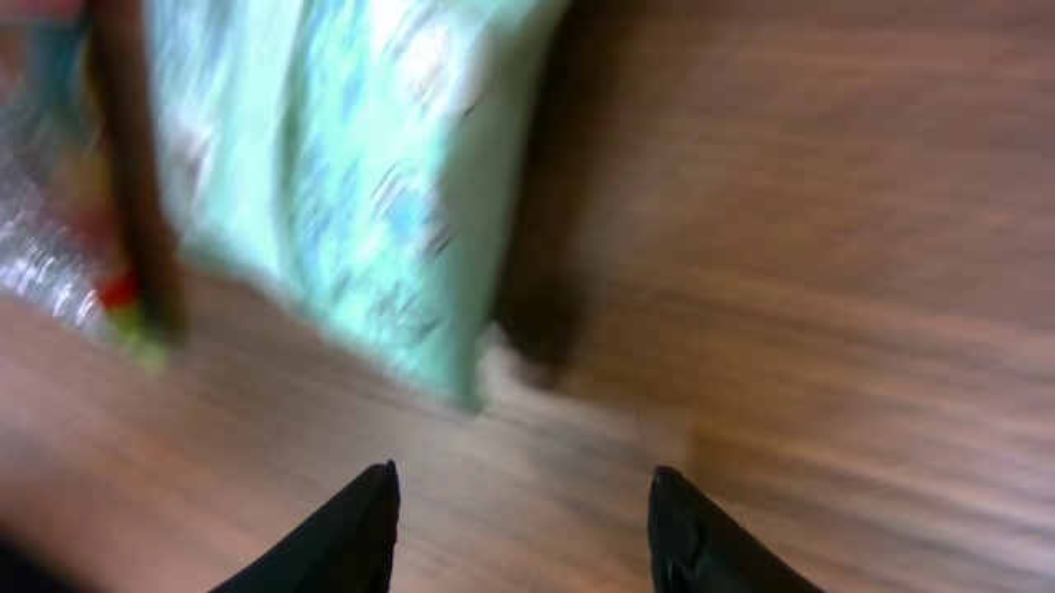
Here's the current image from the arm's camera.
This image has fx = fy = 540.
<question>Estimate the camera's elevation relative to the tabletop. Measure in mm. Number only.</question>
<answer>85</answer>
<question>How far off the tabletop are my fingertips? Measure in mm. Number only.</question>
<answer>18</answer>
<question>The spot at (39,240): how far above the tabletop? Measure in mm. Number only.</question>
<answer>22</answer>
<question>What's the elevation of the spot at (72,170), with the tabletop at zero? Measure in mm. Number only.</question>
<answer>16</answer>
